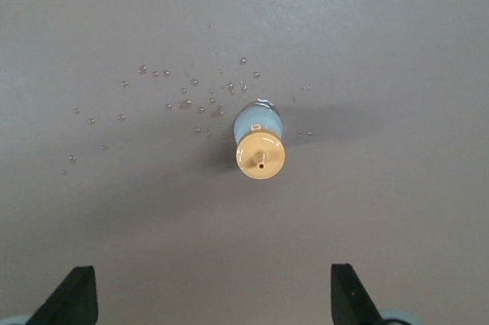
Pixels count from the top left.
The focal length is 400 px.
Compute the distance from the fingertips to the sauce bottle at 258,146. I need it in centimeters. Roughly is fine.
27

